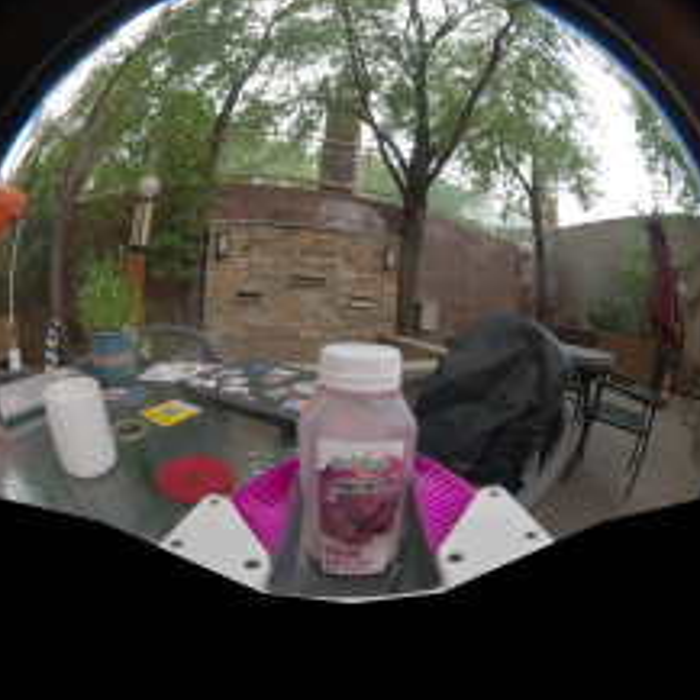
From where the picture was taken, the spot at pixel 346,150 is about 314 cm away.
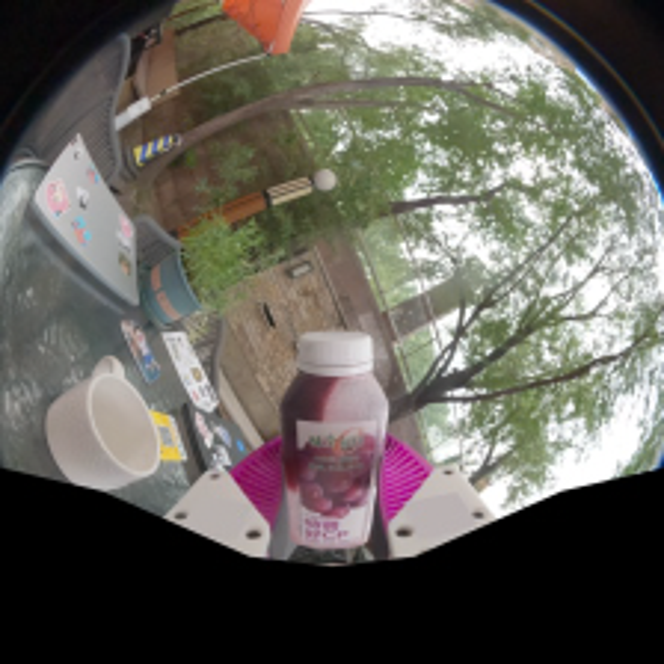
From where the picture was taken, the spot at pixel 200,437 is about 40 cm away.
